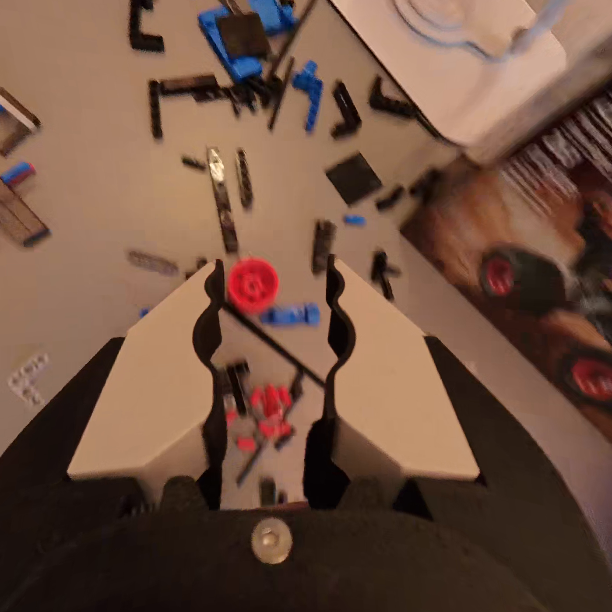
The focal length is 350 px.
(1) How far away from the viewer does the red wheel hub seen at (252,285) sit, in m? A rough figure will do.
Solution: 0.22 m
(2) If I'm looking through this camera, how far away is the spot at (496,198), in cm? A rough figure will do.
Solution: 19 cm
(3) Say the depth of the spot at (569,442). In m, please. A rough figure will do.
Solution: 0.27 m
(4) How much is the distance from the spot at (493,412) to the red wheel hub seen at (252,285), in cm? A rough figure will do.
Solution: 16 cm
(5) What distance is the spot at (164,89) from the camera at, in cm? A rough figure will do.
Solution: 22 cm
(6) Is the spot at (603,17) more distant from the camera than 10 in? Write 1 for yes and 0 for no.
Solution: 1
